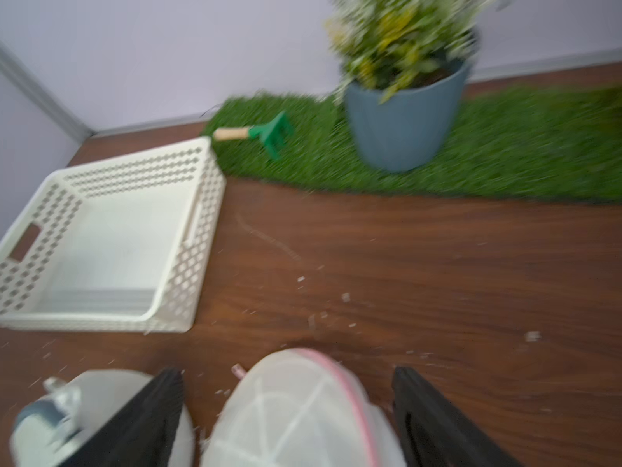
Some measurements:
Prompt: how much to nudge the hand left or right for the grey-rimmed bag at (108,388)
Response: 145mm to the left.

Prompt: What would it take, sideways and vertically, for the arm to point at the pink-rimmed bag at (298,412)?
Response: 17mm to the right, 130mm down.

Prompt: Vertically, in the tool's frame, how far is it from the tool tip's line to the grey-rimmed bag at (108,388)?
Response: 120mm down.

